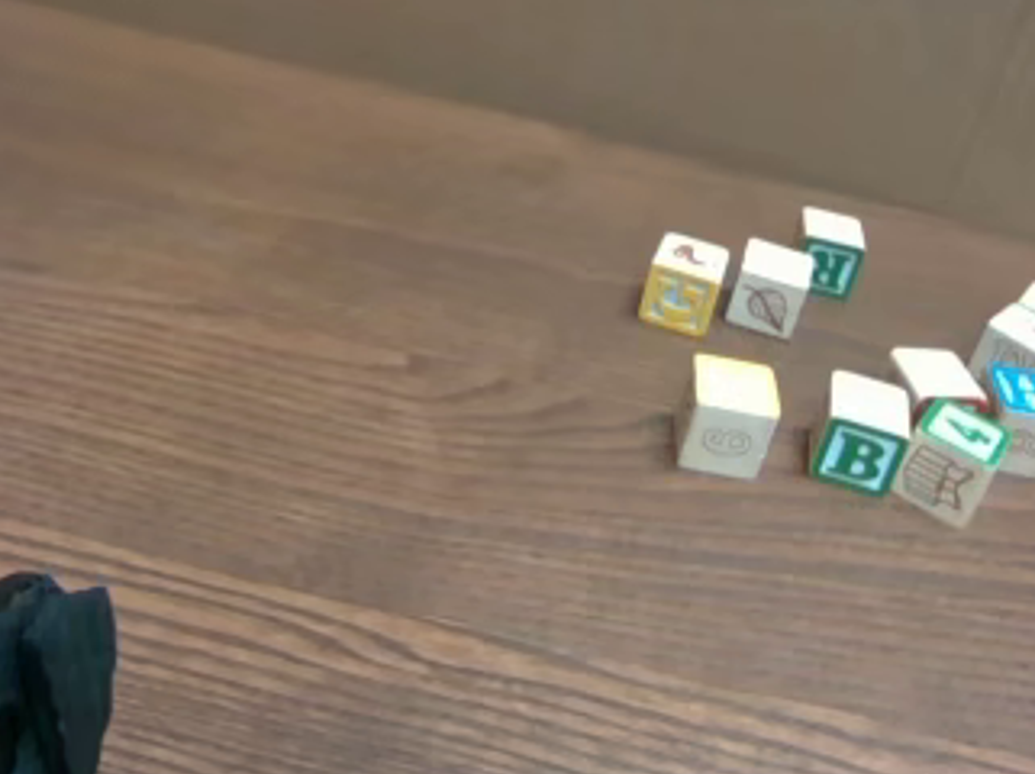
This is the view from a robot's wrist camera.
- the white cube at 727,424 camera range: 37.0 centimetres.
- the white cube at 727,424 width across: 3.2 centimetres.
